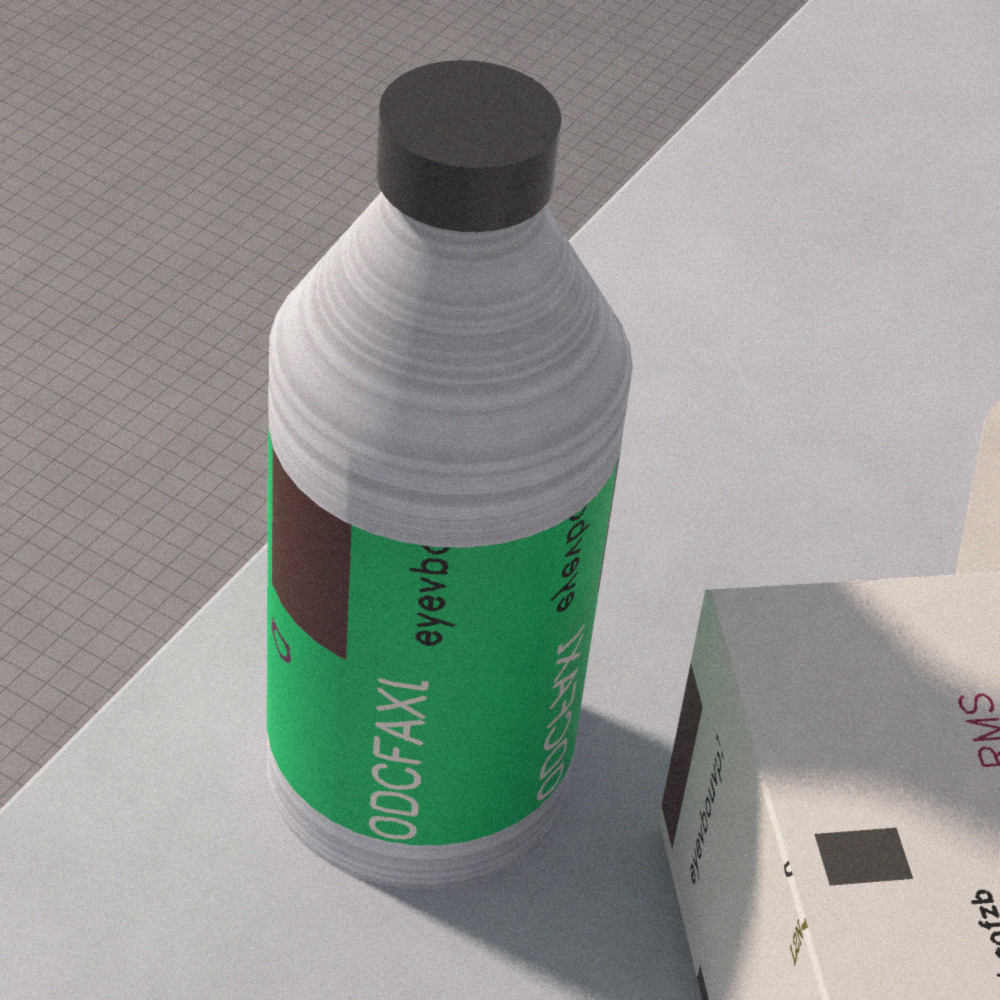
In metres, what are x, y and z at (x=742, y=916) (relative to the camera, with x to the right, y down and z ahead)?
(0.045, 0.077, 0.422)

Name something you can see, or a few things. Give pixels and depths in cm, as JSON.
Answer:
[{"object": "bottle", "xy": [439, 496], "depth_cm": 39.3}]

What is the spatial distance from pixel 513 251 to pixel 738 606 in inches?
3.57

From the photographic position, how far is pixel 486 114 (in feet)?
1.234

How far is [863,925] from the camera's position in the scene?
0.384m

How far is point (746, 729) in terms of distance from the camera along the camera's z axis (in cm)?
41.3

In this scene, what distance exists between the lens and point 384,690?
1.412 feet

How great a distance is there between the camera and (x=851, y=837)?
0.397m

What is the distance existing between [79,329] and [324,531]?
58.02 inches

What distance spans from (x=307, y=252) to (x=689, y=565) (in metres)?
1.423

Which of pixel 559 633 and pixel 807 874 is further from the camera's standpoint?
pixel 559 633

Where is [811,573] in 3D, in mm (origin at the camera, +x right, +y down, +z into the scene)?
(74, 18, 546)

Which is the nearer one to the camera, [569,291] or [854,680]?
[569,291]

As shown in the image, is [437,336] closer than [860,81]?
Yes

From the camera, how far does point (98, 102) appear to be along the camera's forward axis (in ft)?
6.766

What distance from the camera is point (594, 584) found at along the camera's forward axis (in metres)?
0.437

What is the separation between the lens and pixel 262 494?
1727mm

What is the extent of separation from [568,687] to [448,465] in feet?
0.257
